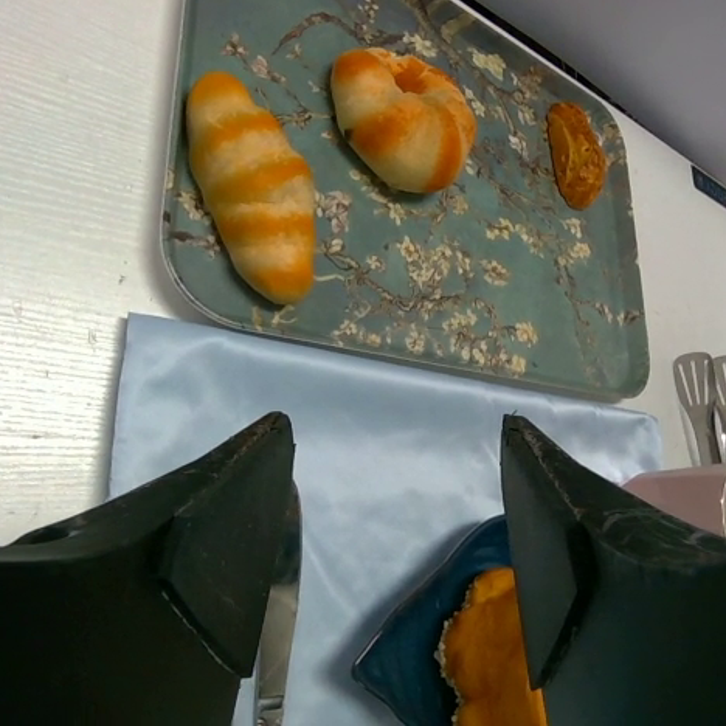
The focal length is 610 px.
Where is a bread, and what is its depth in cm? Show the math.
Location: (405, 120)
Endpoints: (348, 53), (457, 176)
Span in pixels = sqrt((457 - 348)^2 + (176 - 53)^2) = 164 px
True span ≈ 10.6 cm
Depth = focal length * true span / span in pixels = 610 * 10.6 / 164 = 39.4 cm
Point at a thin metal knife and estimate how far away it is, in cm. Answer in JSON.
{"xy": [281, 608], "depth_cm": 31.6}
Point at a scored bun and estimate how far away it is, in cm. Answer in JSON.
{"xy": [481, 649], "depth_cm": 33.7}
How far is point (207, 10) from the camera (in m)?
0.358
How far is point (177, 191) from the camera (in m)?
0.325
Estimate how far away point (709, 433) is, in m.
0.659
